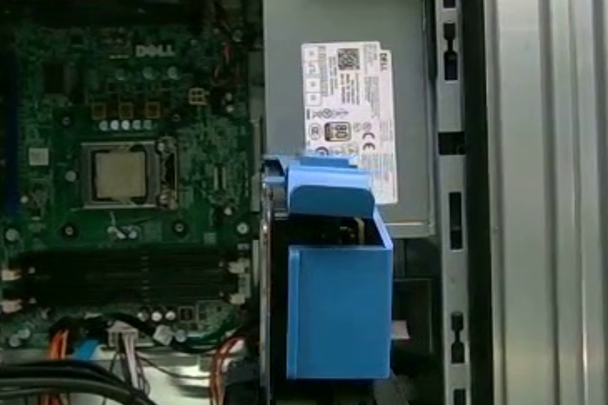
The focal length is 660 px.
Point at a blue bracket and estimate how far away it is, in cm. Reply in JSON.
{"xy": [337, 282], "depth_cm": 12.4}
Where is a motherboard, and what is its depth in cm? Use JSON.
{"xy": [75, 137], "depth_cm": 44.7}
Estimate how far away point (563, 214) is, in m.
0.476
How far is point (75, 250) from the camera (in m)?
0.445
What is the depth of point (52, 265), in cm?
44.1
